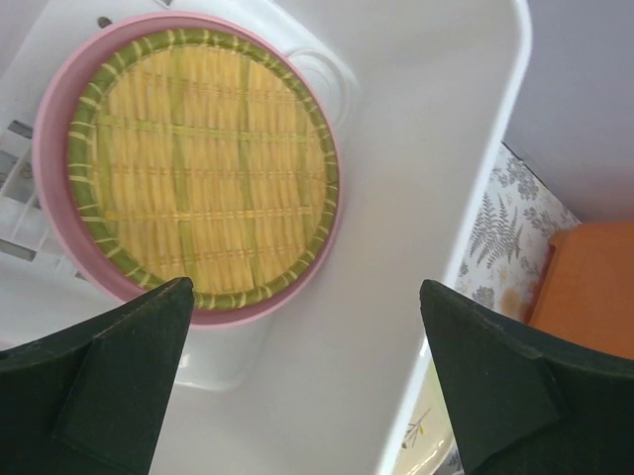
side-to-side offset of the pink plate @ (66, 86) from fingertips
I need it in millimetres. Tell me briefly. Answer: For the pink plate @ (66, 86): 120 millimetres to the left.
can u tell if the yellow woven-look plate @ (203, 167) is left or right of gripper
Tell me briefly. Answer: Left, that's it.
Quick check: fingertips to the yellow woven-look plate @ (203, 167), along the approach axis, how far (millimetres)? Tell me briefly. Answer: 112 millimetres forward.
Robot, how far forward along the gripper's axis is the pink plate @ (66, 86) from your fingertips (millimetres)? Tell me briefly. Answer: 99 millimetres ahead.
